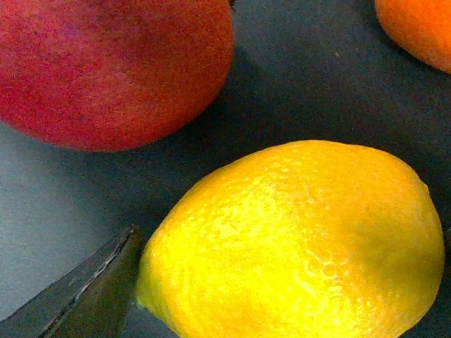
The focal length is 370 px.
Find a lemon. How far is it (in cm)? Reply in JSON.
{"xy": [292, 256], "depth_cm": 7.9}
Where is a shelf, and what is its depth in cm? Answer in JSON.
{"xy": [334, 91], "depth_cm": 15.0}
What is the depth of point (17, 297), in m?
0.119
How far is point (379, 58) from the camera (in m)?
0.156
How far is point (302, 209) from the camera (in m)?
0.082
